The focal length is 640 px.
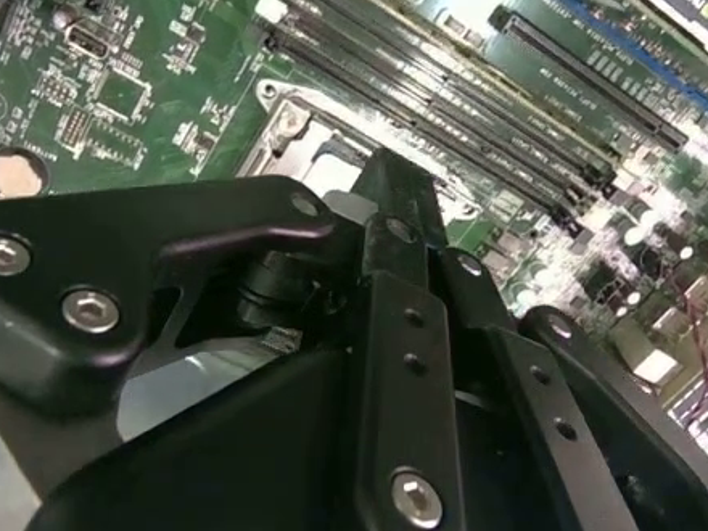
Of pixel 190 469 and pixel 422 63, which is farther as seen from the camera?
pixel 422 63

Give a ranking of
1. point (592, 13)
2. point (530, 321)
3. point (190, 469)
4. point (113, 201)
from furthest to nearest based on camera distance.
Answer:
point (592, 13) > point (530, 321) > point (113, 201) > point (190, 469)

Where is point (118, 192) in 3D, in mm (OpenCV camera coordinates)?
(-34, -11, 90)

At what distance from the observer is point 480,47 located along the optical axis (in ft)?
0.763

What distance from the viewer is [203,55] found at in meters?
0.228

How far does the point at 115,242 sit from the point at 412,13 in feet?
0.573

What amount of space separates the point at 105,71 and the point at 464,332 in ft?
0.604

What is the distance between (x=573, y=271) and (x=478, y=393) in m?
0.206

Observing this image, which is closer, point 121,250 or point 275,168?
point 121,250

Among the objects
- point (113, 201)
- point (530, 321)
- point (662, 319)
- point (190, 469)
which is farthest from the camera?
point (662, 319)

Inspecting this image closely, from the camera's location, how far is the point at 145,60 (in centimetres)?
22.8

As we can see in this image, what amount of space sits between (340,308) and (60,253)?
0.046 meters

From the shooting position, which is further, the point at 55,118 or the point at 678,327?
the point at 678,327

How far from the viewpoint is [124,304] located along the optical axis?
0.242 ft

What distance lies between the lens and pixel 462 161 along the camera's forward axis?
0.252 metres

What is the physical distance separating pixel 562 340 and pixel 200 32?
0.565 feet

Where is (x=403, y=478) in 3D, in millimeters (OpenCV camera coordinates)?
(5, 22, 67)

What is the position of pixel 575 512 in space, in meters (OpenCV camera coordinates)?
(0.024, 0.027, 0.071)

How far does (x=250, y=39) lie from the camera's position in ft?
0.741

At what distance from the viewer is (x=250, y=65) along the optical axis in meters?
0.231

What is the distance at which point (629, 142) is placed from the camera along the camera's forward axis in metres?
0.257

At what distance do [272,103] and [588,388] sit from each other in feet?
0.555

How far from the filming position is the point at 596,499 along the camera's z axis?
0.247ft
